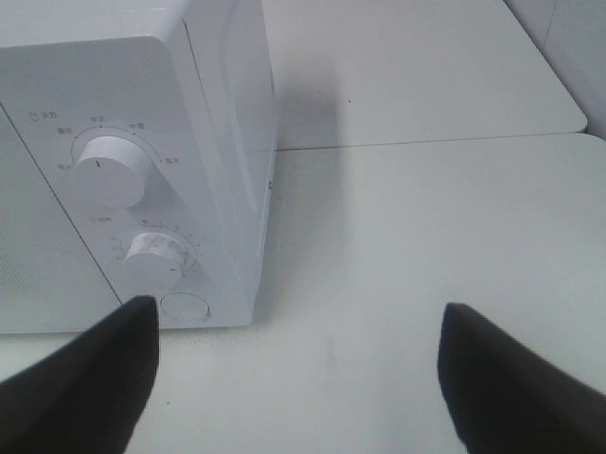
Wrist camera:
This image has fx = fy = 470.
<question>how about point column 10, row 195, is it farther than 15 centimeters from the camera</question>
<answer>yes</answer>
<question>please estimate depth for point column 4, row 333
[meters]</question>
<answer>0.377</answer>
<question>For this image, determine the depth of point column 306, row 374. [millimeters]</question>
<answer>350</answer>
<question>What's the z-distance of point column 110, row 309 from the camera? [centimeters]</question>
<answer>35.1</answer>
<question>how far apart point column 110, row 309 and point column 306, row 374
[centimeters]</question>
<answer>15.2</answer>
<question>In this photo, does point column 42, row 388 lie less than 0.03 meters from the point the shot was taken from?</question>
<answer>no</answer>
